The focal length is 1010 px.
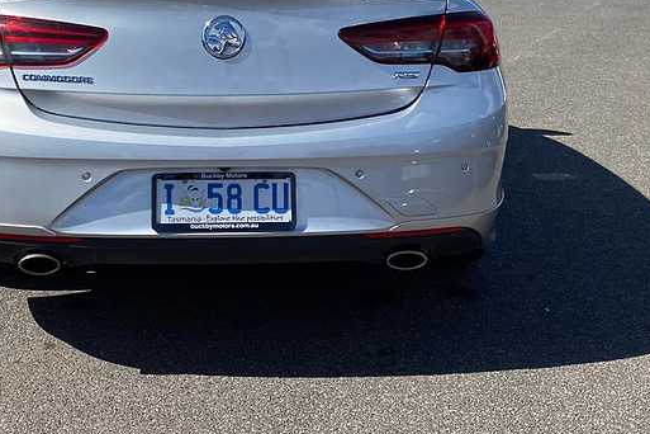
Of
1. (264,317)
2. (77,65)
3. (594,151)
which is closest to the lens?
(77,65)

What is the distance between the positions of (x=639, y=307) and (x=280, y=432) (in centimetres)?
159

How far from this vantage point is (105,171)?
2978mm

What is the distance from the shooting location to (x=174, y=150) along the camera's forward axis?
296cm

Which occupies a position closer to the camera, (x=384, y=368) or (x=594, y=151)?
(x=384, y=368)

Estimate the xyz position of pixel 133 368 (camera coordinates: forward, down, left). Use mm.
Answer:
(3326, 489, 624)

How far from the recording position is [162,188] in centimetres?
300

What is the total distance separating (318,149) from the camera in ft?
9.88

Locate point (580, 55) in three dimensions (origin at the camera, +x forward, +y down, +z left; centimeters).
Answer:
(1012, -161, -254)

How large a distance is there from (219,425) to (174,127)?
0.88m

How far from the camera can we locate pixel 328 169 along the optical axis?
9.96 ft

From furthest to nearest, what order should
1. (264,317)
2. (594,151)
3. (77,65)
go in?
(594,151)
(264,317)
(77,65)

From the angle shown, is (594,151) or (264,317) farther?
(594,151)

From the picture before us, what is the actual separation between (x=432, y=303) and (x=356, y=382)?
70 cm

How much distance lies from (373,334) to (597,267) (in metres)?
1.16

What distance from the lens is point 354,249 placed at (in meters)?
3.13

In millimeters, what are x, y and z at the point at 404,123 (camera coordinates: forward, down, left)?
(3087, -285, -242)

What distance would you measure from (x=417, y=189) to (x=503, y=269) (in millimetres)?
1205

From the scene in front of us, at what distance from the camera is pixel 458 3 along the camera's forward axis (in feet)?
10.7

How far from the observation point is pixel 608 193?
17.3ft

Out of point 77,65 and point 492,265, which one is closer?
point 77,65

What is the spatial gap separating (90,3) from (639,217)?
2987 millimetres

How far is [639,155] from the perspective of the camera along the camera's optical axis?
6.07 metres
